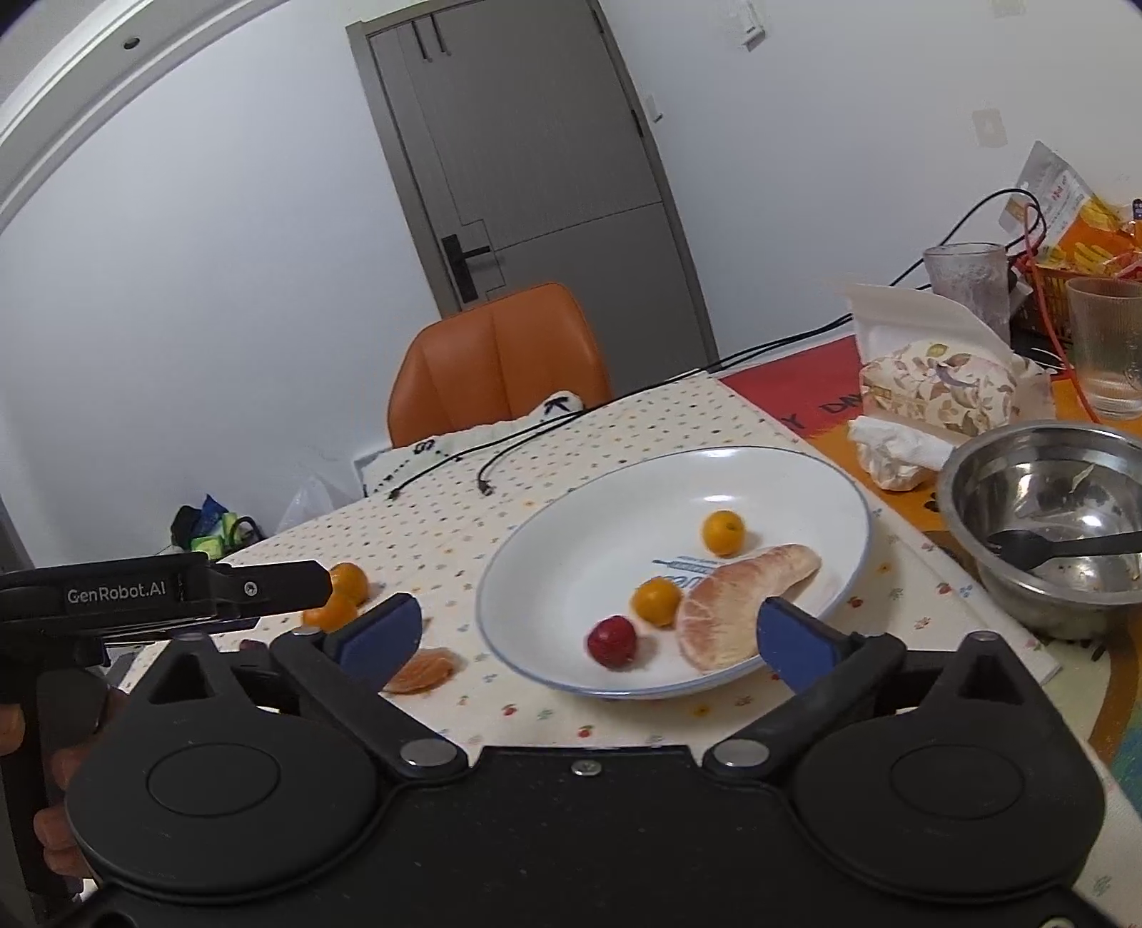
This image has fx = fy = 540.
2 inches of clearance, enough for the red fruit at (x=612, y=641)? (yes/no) Yes.
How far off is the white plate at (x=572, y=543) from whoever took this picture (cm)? Maybe 33.9 centimetres.
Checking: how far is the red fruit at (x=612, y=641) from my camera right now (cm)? The depth is 23.7 centimetres.
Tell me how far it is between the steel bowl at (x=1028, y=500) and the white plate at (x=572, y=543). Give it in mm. About 276 millimetres.
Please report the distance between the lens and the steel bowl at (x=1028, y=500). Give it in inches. Roughly 8.2 inches.
